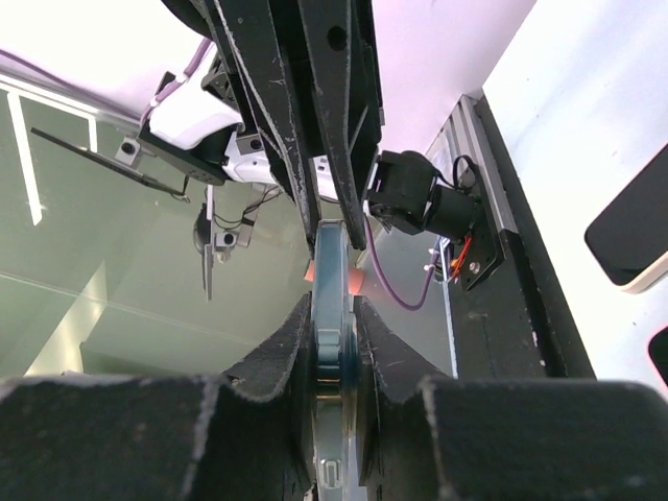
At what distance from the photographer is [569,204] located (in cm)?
38.1

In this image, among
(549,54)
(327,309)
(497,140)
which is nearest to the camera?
(327,309)

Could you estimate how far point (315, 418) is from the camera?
0.106 m

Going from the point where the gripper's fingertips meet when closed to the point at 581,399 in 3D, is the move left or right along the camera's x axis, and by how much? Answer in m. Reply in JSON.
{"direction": "right", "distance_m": 0.021}

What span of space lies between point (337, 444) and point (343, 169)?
9.6 cm

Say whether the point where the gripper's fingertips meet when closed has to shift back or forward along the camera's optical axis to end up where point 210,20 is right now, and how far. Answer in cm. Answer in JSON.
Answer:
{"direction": "forward", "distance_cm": 2.2}

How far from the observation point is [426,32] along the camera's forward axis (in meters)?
0.667

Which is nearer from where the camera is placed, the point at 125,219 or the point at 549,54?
the point at 549,54

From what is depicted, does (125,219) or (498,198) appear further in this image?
(125,219)

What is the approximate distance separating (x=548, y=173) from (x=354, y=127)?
330 millimetres

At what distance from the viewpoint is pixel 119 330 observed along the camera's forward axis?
1757mm

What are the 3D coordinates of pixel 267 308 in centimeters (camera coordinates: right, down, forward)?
(-27.3, 21.3, 157.6)

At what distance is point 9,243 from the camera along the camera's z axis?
1429mm

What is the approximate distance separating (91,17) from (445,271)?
2.391ft

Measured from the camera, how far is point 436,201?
1.661 ft

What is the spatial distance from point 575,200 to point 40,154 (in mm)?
1359

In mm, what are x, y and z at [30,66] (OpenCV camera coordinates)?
(-589, -357, 773)

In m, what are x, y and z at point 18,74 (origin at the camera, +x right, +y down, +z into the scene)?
(-0.614, -0.342, 0.775)

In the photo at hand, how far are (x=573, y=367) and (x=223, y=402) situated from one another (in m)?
0.354

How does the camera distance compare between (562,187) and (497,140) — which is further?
(497,140)

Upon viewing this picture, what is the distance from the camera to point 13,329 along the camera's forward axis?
5.937 feet

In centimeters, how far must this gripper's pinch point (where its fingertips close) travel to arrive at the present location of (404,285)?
57.4

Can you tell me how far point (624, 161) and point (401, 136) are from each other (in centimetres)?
51.1

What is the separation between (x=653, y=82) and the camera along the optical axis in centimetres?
33.1

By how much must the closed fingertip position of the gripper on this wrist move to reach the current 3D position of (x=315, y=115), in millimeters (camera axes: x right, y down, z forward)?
(-8, -71, 11)

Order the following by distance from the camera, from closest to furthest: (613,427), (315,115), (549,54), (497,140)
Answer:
(613,427) → (315,115) → (549,54) → (497,140)

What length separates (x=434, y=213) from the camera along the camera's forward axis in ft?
1.664
